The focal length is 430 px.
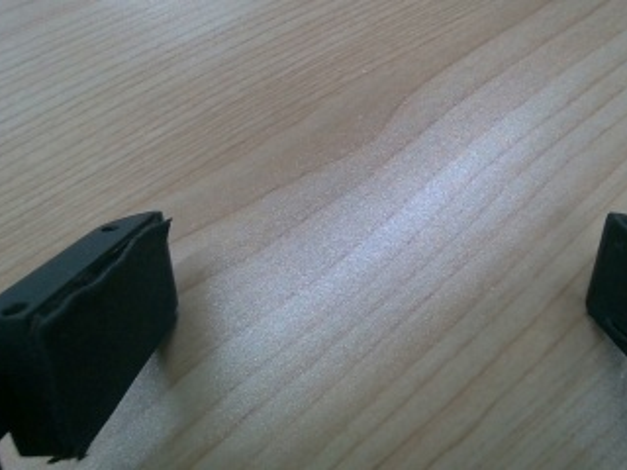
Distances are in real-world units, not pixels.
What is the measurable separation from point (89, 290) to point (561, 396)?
92 mm

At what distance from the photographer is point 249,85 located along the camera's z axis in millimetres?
124

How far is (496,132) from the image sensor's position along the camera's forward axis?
0.112 meters

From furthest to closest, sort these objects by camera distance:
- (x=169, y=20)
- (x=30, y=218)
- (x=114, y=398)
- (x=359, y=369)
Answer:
(x=169, y=20) → (x=30, y=218) → (x=359, y=369) → (x=114, y=398)

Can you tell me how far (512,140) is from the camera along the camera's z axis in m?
0.111

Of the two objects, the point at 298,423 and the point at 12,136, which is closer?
the point at 298,423

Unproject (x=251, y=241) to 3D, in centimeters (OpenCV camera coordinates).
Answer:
(-1.5, 0.2, 10.5)

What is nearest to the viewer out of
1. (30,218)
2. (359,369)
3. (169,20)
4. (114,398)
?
(114,398)

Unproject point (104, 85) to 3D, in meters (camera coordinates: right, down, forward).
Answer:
(-0.059, -0.043, 0.127)

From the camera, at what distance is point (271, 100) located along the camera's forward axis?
0.121 m

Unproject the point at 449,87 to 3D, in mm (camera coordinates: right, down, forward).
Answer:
(39, -42, 119)

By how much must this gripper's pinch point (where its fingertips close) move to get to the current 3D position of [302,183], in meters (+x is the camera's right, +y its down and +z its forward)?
(-0.023, -0.015, 0.000)

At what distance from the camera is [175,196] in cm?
11.2

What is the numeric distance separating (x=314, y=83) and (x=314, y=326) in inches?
2.73

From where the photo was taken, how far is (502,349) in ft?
0.297

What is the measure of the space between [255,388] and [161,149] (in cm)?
6.7

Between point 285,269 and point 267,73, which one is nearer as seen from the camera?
point 285,269

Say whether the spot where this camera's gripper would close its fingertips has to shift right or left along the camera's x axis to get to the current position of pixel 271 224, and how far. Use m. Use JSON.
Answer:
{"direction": "left", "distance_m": 0.031}

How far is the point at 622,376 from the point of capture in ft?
0.283

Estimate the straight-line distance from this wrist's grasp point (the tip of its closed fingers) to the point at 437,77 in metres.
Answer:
0.051

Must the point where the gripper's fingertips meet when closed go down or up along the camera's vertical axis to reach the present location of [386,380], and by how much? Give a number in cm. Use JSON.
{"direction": "down", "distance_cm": 2.9}

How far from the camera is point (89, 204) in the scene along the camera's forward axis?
0.113 metres

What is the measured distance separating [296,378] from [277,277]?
2.4 centimetres

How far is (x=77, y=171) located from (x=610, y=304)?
129 millimetres

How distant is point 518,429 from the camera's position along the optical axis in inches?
3.32

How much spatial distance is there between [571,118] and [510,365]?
71 mm

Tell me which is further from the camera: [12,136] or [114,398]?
[12,136]
